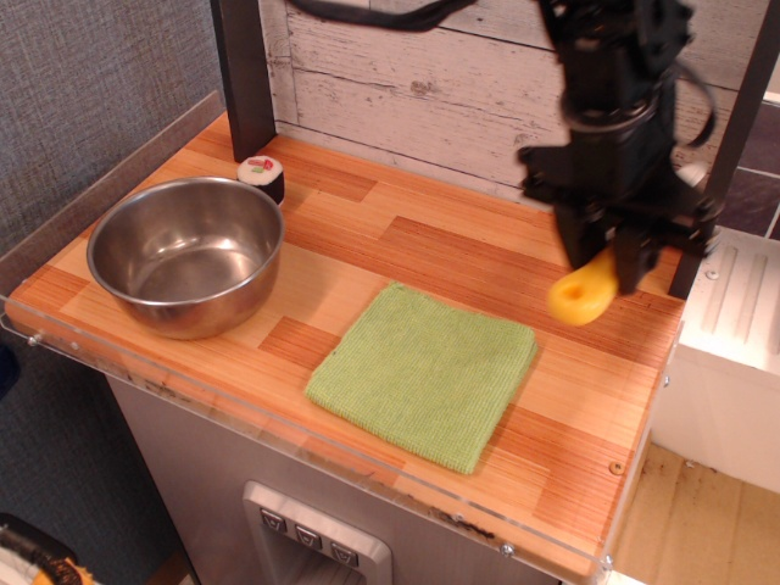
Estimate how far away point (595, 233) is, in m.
0.391
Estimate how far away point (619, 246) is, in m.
0.357
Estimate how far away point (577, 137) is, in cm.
32.9
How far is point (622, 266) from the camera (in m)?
0.367
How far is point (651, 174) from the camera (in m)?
0.344
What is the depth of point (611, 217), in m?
0.362
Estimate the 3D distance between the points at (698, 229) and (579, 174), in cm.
5.8
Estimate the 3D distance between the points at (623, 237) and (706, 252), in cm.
3.7
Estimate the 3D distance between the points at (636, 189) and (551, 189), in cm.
5.1
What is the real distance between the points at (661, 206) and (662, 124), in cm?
3.8
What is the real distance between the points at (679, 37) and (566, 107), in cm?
5.1
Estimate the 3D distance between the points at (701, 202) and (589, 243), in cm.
7.3
